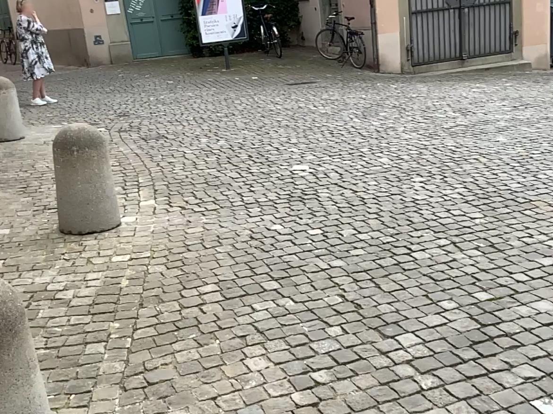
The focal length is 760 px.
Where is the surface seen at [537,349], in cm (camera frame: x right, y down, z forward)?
(108, 59, 309)

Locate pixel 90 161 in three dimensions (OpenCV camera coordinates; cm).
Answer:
(-119, -29, 489)

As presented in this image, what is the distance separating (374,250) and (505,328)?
46.5 inches

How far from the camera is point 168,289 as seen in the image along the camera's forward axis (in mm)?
3947

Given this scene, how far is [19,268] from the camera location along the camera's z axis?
4406mm

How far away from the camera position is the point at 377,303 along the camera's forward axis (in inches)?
143

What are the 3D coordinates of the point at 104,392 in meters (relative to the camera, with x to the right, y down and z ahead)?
(-0.67, 0.73, 2.98)

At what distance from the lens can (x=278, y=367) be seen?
10.1 feet

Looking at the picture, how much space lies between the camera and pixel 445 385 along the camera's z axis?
286 centimetres

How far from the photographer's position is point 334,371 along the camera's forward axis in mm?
3012

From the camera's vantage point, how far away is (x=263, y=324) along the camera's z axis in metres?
3.46

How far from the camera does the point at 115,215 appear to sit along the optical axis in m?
4.94

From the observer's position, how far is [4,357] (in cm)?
235
